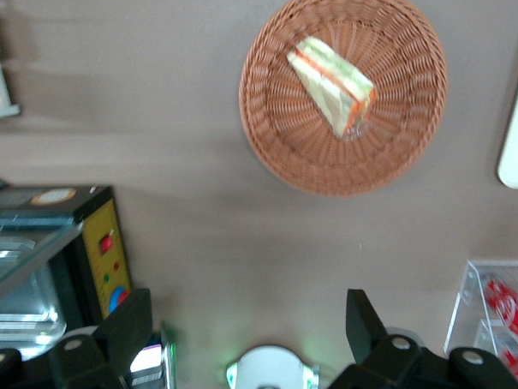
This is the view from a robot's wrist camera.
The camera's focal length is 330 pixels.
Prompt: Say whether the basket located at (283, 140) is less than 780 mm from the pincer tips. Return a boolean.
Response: true

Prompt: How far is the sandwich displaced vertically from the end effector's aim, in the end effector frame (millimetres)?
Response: up by 137 mm

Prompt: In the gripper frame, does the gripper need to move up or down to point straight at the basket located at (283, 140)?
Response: up

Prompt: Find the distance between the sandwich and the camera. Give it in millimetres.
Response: 417 mm

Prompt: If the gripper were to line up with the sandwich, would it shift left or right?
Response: right

